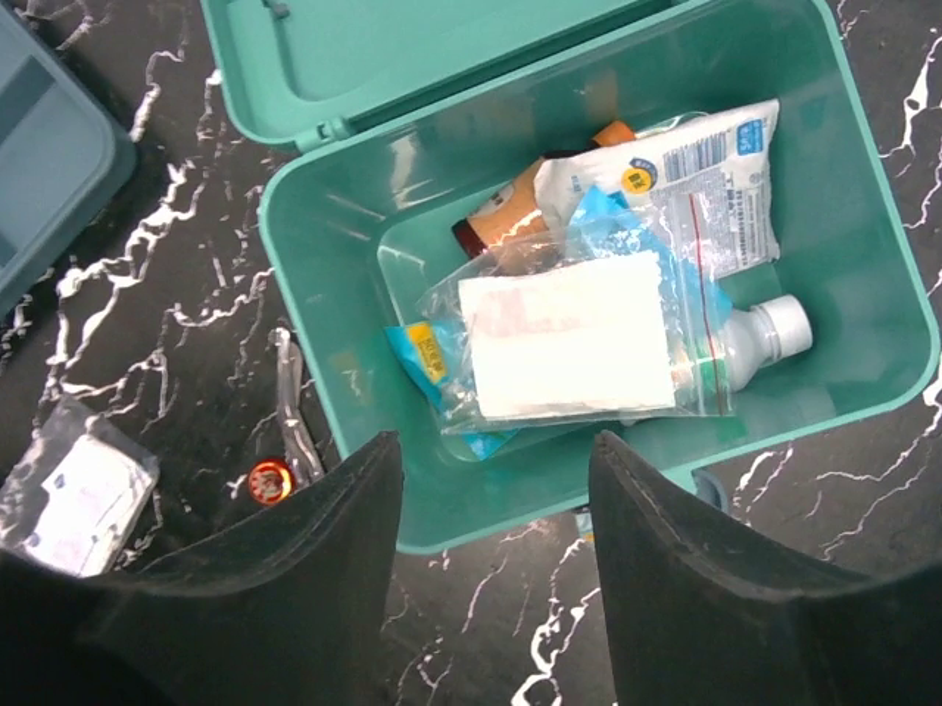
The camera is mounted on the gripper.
The fingertips would draw even with the blue-teal divided plastic tray at column 30, row 169 after a forward move of 26 cm.
The blue-teal divided plastic tray at column 30, row 169 lies to the gripper's left.
